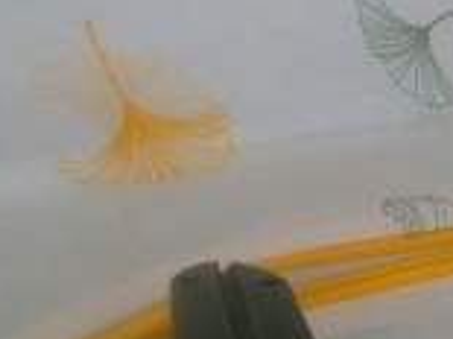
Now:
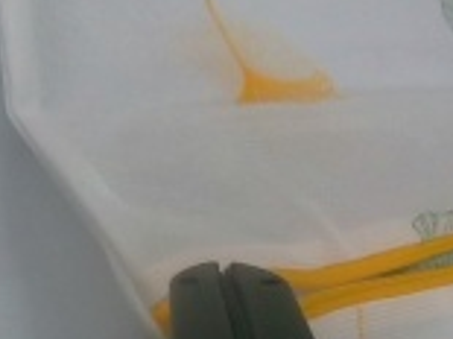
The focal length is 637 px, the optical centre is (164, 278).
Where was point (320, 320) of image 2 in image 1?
out of view
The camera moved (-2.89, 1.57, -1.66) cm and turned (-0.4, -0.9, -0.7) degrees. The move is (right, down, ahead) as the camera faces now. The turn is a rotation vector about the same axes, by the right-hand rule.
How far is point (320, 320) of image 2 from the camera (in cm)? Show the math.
Same point in image 1: out of view, so can't triangulate
Depth by eye ≈ 18.7 cm
